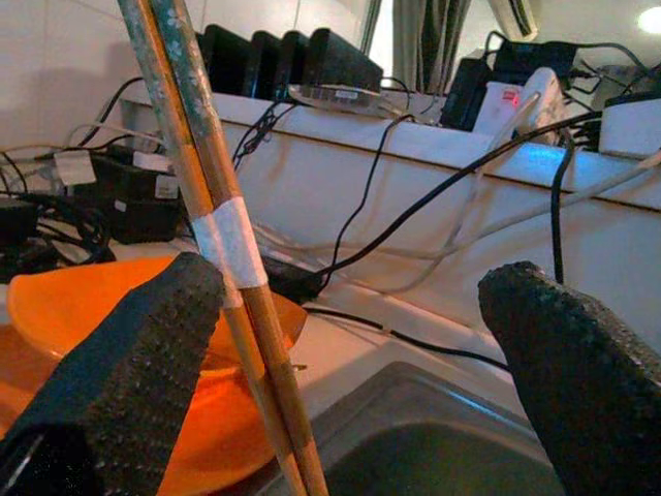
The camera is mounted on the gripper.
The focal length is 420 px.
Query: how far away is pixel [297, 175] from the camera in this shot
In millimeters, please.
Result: 549 millimeters
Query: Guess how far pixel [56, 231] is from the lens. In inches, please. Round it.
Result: 22 inches
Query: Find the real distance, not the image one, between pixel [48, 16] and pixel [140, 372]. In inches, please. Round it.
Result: 31 inches
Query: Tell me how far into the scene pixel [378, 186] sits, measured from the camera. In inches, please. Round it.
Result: 19 inches
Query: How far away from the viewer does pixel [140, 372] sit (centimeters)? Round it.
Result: 6 centimeters
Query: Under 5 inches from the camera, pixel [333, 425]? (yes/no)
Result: no
